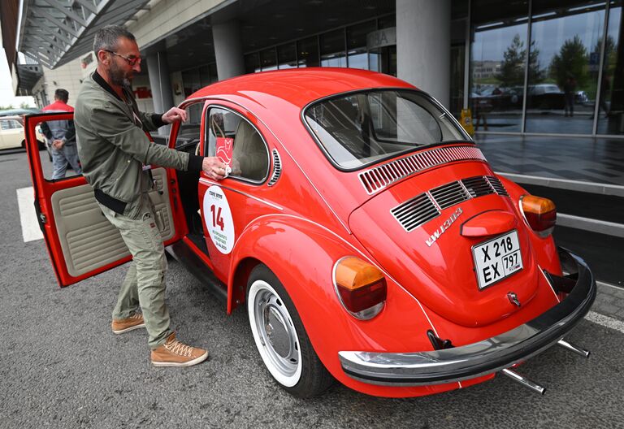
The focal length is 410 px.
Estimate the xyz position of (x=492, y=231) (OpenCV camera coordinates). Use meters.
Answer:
(0.91, 0.09, 2.08)

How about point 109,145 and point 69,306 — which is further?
point 69,306

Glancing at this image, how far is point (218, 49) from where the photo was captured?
13695 mm

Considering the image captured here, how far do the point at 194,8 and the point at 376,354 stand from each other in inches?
557

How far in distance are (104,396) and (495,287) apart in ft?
7.76

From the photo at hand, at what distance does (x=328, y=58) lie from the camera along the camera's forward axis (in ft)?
58.1

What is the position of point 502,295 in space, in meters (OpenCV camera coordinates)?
(0.97, 0.41, 2.10)

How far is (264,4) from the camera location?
39.1 feet

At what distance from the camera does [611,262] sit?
378 centimetres

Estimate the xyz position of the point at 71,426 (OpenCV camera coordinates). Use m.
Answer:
(-1.35, 1.18, 2.30)

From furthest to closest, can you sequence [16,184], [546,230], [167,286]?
[16,184], [167,286], [546,230]

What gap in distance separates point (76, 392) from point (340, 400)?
1.65 meters

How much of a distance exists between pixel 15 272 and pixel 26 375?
2.43 m

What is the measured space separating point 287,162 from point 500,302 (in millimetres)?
1367

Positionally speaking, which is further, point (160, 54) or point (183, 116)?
point (160, 54)

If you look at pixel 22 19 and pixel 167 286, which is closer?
pixel 167 286

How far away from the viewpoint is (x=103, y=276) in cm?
443

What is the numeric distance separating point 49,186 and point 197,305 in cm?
150

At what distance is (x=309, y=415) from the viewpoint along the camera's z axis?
89.0 inches

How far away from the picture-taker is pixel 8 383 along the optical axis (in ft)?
8.93

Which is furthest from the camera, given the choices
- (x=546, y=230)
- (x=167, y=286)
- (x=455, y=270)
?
(x=167, y=286)

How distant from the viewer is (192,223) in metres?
3.92

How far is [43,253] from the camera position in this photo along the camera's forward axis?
5.28m
